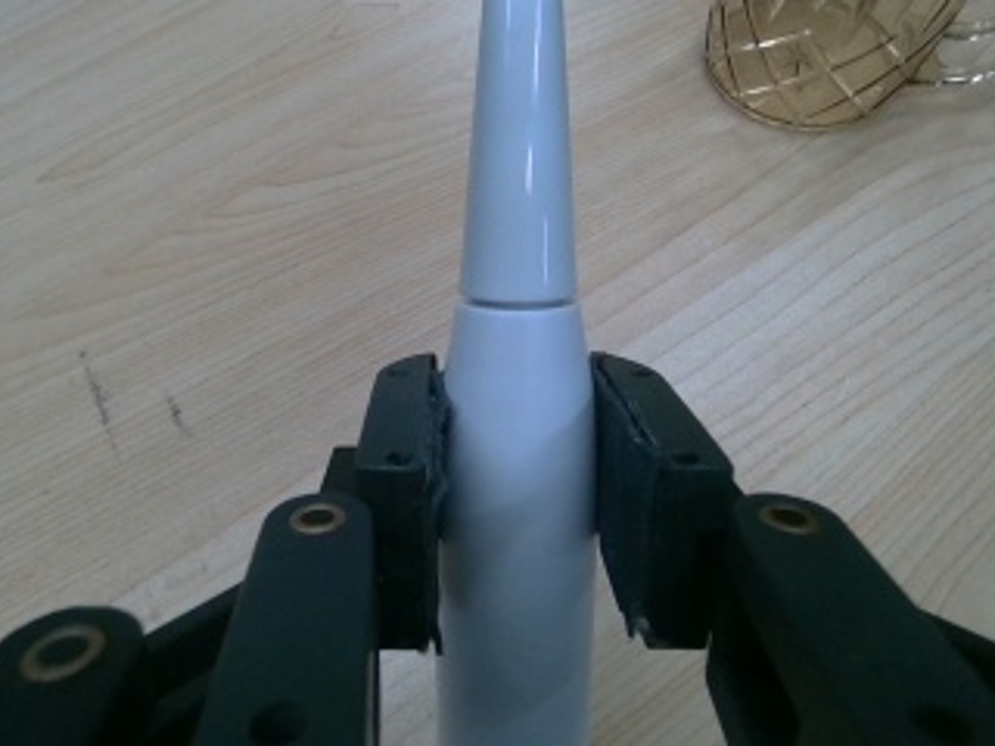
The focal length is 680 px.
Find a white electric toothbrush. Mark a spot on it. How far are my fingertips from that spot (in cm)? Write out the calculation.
Where the fingertips would meet: at (502, 418), depth ≈ 11.4 cm
White electric toothbrush: at (514, 526), depth ≈ 9.0 cm
Ahead = object depth - fingertip depth = 9.0 - 11.4 = -2.4 cm
Right of the fingertips ≈ 0.0 cm
Down from the fingertips ≈ 1.3 cm
Total distance = √(ahead² + right² + down²) = √((-2.4)² + 0.0² + 1.3²) = 2.7 cm
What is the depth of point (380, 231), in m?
0.232
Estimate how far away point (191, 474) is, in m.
0.204
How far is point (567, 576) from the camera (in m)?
0.094
